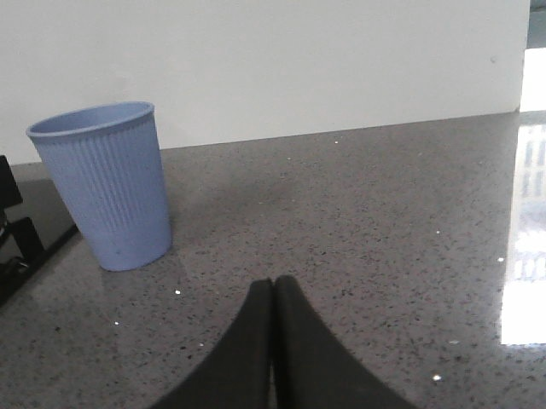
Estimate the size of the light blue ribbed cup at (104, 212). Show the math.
Actual size ≈ 12.4 cm
Endpoints: (88, 108), (113, 270)
Apparent size = √((113 - 88)² + (270 - 108)²) = 164 px
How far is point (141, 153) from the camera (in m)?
0.278
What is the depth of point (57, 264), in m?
0.331
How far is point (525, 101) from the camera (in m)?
0.513
